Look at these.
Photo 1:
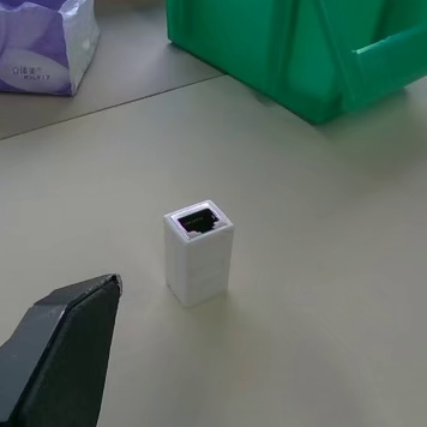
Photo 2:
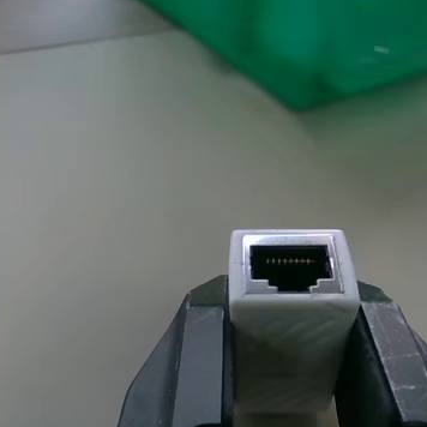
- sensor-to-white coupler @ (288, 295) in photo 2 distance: 0.074 m
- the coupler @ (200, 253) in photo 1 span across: 0.025 m
